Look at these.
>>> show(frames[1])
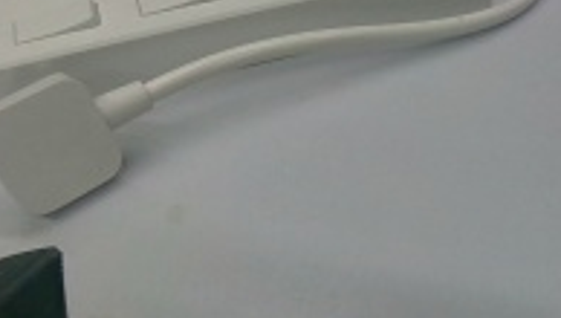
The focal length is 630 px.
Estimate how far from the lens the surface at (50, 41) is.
225 mm
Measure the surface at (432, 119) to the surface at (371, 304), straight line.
76 mm
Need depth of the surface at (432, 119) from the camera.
222 mm
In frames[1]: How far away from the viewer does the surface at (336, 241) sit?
193 mm
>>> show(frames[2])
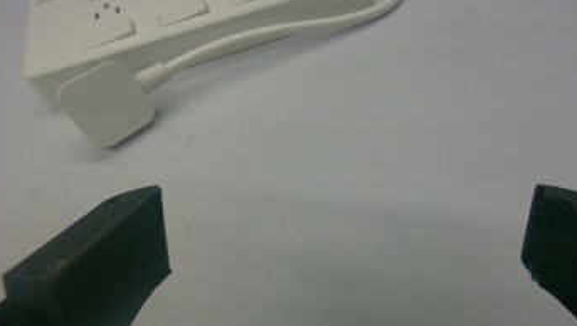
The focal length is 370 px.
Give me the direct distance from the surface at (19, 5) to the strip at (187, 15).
181 mm
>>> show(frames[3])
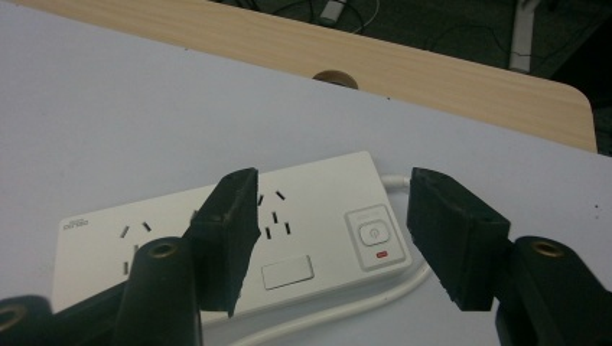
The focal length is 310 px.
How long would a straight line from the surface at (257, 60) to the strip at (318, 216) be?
203 mm
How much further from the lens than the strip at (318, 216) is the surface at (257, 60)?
127 mm
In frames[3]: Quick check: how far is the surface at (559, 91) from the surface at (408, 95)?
154 mm
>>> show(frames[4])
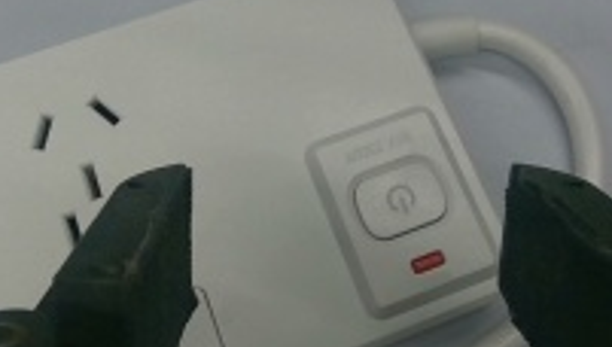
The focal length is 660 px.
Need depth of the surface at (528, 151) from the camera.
167 mm
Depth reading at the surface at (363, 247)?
131 mm
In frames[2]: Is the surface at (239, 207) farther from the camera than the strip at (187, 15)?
No
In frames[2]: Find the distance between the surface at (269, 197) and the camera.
170 mm
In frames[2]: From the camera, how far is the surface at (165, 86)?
226 mm
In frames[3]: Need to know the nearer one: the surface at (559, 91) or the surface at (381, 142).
The surface at (381, 142)
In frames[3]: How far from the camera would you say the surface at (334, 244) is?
195 mm
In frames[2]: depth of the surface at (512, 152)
169 mm
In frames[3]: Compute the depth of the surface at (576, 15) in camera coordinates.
1242 mm
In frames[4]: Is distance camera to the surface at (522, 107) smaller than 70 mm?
No
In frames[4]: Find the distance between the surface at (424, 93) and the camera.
144 mm
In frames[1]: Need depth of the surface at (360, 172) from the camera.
210 mm
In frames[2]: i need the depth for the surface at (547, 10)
227 mm
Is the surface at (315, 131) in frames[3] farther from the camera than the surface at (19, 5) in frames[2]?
No
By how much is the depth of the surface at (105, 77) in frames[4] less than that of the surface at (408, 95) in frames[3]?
166 mm
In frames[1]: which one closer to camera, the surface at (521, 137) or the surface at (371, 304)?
The surface at (371, 304)
